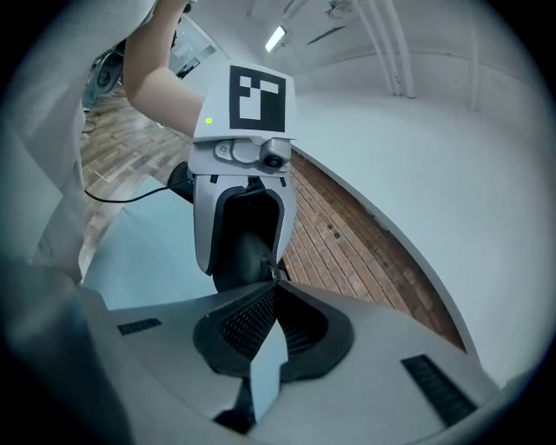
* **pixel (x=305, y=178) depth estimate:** 111.4 centimetres
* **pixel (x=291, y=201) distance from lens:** 15.8 centimetres
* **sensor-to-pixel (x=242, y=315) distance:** 6.6 centimetres
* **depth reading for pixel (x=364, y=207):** 70.8 centimetres
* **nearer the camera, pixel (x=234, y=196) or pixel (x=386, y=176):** Pixel (x=234, y=196)
